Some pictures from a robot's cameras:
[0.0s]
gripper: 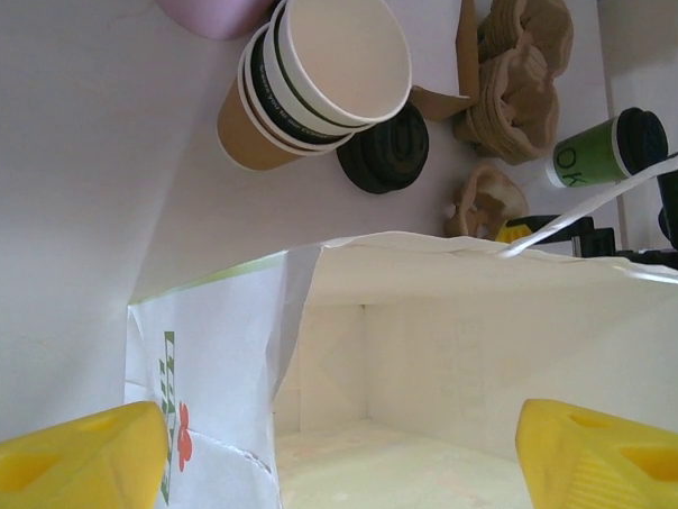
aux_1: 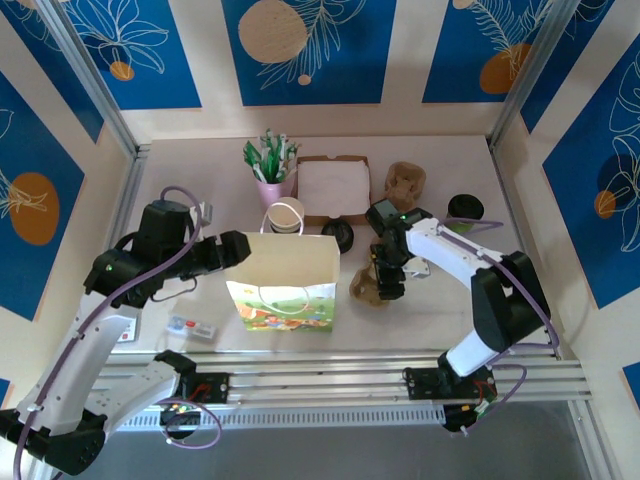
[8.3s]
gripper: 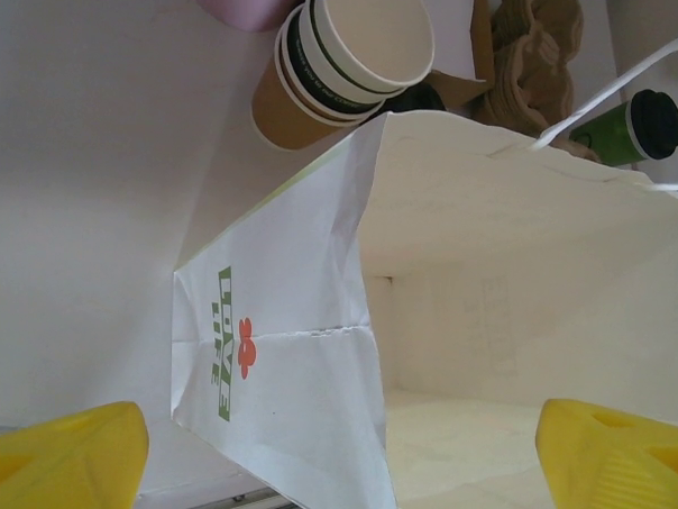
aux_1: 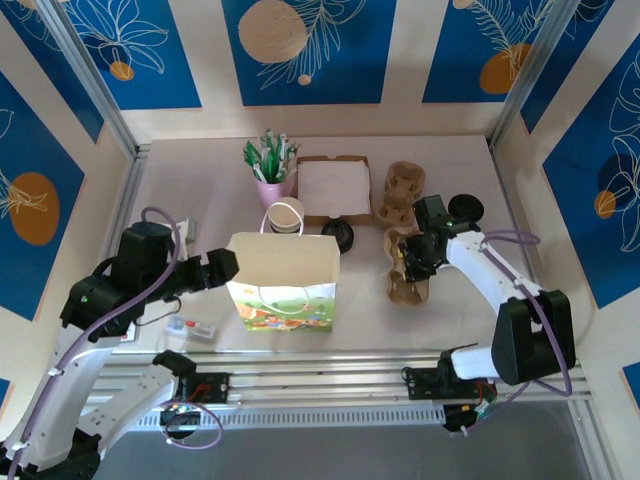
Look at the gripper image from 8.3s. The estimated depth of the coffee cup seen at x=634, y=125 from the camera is 0.54m.
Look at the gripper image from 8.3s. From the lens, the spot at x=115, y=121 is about 0.33m away.
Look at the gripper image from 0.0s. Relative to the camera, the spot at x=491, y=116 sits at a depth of 0.45m.
